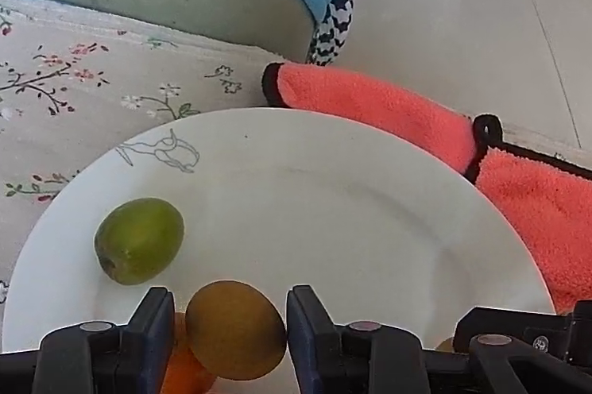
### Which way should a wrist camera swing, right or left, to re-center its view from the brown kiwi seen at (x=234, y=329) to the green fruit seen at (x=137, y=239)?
left

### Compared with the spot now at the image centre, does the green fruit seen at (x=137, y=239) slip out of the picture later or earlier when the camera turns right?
earlier

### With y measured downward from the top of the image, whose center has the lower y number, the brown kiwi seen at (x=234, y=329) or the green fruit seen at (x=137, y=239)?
the green fruit

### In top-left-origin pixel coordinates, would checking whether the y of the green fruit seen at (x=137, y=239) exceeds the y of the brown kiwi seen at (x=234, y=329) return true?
no

